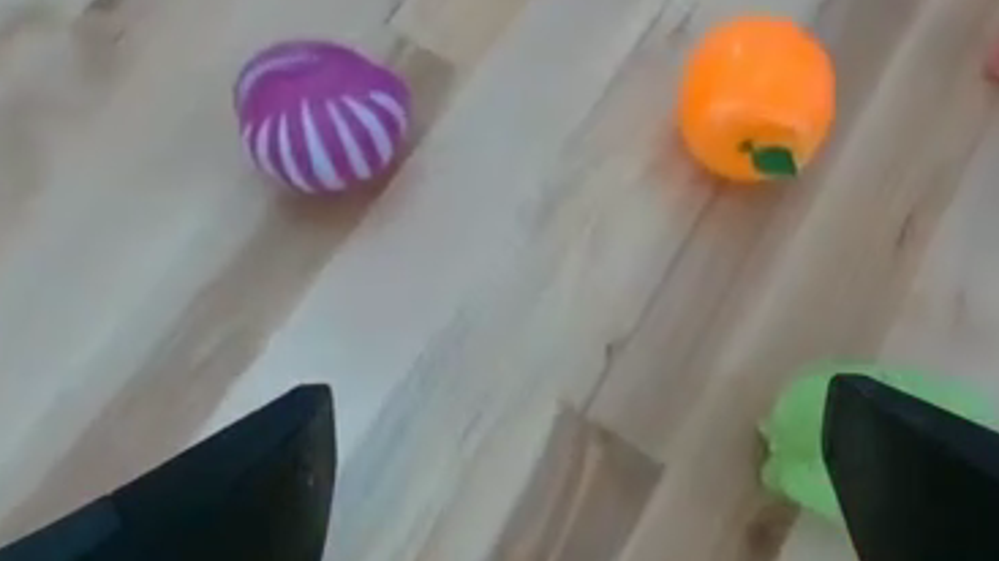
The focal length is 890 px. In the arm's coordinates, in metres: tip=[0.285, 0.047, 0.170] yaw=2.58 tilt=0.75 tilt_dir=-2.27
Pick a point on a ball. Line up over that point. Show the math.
Ball: at (319, 102)
Where the gripper would land: (459, 544)
Offset right in the image ≈ -0.048 m
Offset up in the image ≈ 0.123 m
Image right, in the arm's axes = (cos(yaw), sin(yaw)) = (cos(2.58), sin(2.58)) = (-0.846, 0.533)
Image up, in the arm's axes = (-sin(yaw), cos(yaw)) = (-0.533, -0.846)
Move = offset right * image right + offset up * image up = -0.048 * (-0.846, 0.533) + 0.123 * (-0.533, -0.846) = (-0.025, -0.130) m
Goal = tip + move = (0.285, 0.047) + (-0.025, -0.130) = (0.260, -0.083) m
Length of the move = sqrt((-0.025)^2 + (-0.130)^2) = 0.132 m
Already lined up (within 0.02 m)? 0.132 >= 0.02, so no
